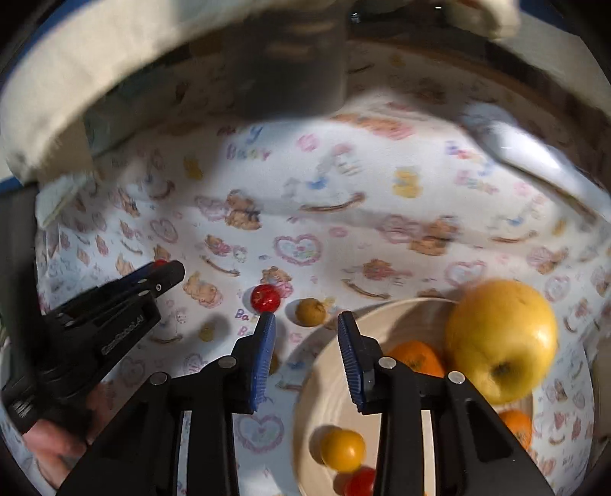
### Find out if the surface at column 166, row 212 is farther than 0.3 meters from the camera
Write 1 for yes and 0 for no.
0

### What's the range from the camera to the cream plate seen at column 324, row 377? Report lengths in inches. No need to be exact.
6 inches or so.

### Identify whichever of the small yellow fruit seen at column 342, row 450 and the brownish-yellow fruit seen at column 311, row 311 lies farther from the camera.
The brownish-yellow fruit, by depth.

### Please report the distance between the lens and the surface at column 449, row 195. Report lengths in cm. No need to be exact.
It's about 11 centimeters away.

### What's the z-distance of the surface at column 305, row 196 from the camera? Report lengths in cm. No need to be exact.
It's 14 centimeters away.

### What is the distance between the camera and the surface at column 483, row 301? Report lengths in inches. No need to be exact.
Depth: 4 inches.

